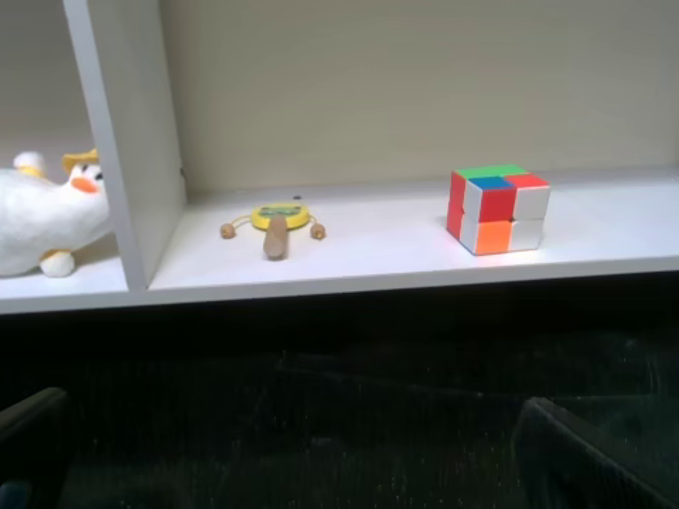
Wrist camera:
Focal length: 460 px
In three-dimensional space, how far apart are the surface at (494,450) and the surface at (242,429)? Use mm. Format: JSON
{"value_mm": 162}
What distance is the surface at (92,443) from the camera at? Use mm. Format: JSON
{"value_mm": 296}
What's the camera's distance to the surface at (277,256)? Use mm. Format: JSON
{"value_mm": 357}
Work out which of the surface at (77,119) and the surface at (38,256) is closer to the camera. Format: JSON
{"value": "surface at (38,256)"}
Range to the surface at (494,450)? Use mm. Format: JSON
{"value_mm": 295}
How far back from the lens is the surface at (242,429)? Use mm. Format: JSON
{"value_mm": 308}
